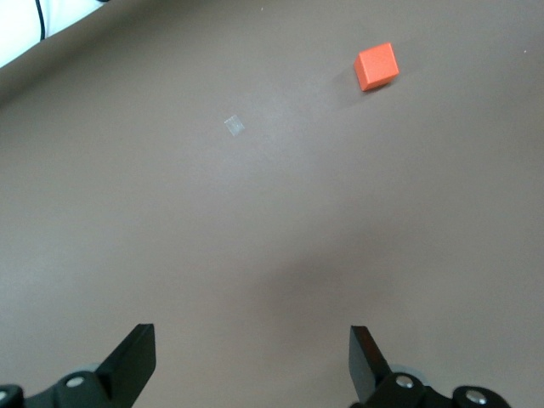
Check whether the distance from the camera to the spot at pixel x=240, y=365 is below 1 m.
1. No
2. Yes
2.

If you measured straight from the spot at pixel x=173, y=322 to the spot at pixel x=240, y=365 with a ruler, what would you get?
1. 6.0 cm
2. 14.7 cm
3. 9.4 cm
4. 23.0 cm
2.

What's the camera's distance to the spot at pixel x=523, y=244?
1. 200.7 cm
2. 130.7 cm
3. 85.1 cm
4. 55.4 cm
4.

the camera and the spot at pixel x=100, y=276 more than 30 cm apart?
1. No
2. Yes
2.

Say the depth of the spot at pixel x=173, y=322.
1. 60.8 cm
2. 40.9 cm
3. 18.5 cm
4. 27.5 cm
1.

